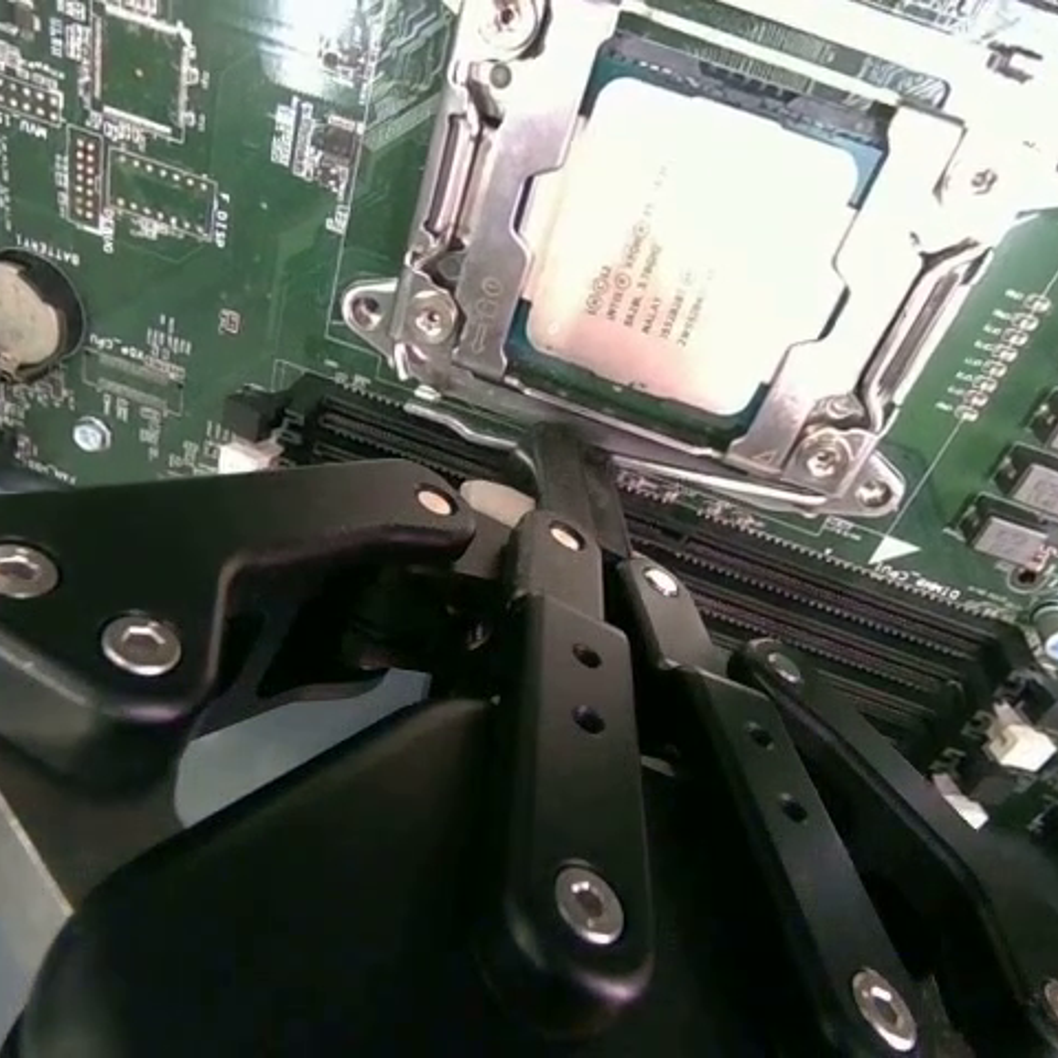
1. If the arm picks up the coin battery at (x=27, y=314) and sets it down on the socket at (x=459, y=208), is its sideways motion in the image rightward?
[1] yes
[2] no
[1] yes
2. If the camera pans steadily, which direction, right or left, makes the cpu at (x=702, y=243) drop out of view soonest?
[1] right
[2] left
[2] left
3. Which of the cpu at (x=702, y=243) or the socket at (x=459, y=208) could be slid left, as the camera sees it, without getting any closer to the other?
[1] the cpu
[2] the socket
[2] the socket
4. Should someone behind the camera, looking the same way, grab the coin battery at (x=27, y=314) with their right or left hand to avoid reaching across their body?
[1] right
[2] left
[2] left
